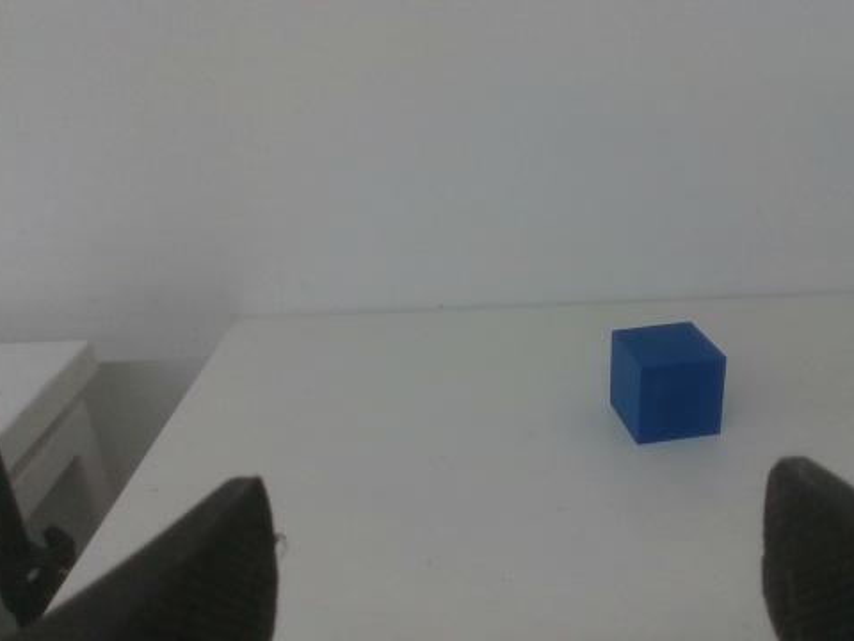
**Question:** What's the forward offset of the blue cube from the fingertips along the tool axis in cm? A rough figure will do. Answer in JSON.
**Answer:** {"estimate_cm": 31}

**Question:** Test item: indicate whether the blue cube is located left or right of the gripper. Answer in JSON.
**Answer:** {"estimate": "right"}

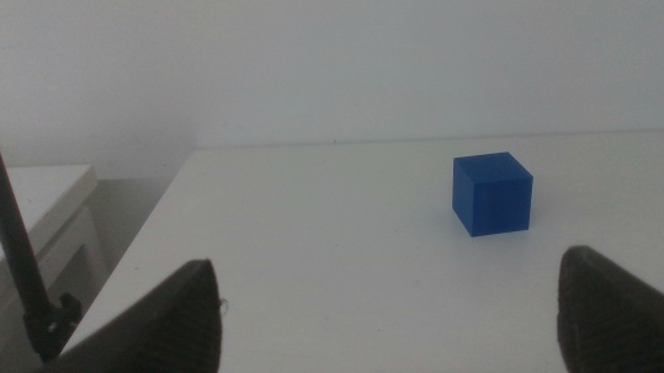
**Question:** What's the forward offset of the blue cube from the fingertips along the tool axis in cm? A rough figure will do. Answer in JSON.
**Answer:** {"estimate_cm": 31}

**Question:** Test item: indicate whether the blue cube is located left or right of the gripper. Answer in JSON.
**Answer:** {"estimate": "right"}

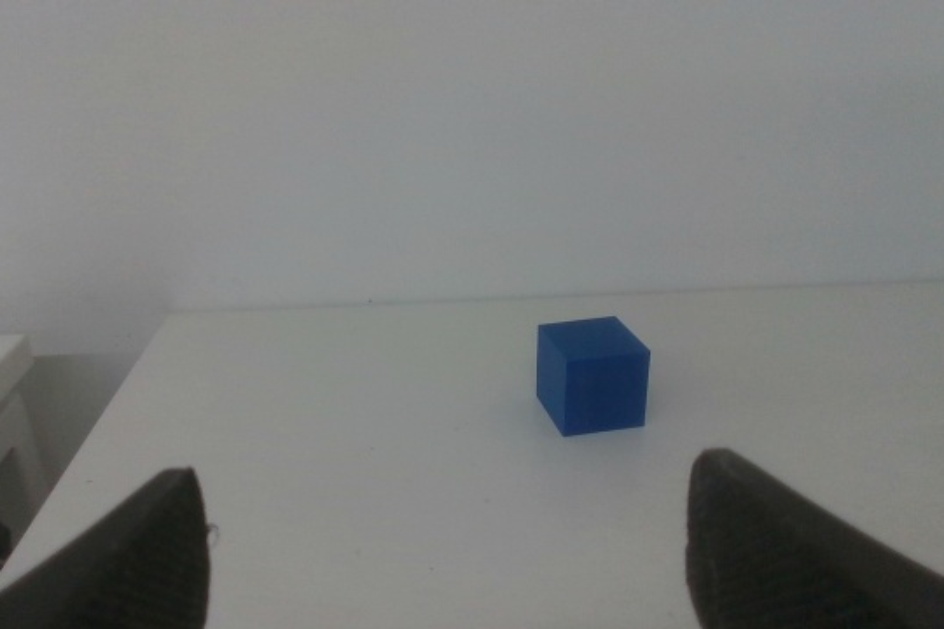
**Question:** What's the forward offset of the blue cube from the fingertips along the tool axis in cm? A rough figure will do. Answer in JSON.
**Answer:** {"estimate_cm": 31}

**Question:** Test item: indicate whether the blue cube is located left or right of the gripper. Answer in JSON.
**Answer:** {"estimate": "right"}

